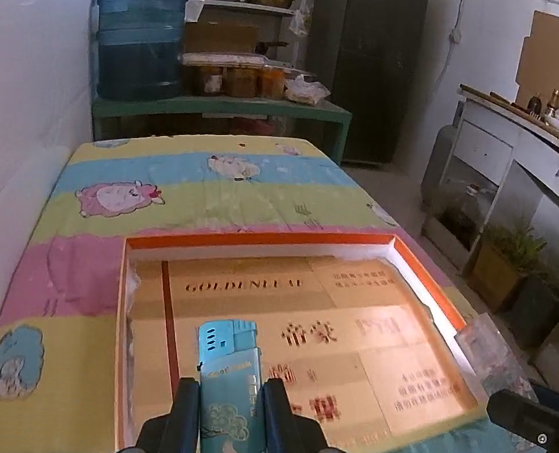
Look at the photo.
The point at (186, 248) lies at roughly 0.34 metres from the camera.
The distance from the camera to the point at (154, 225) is 0.40 metres.
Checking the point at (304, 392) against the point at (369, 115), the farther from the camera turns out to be the point at (369, 115).
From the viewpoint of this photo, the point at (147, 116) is 1.63 metres away.
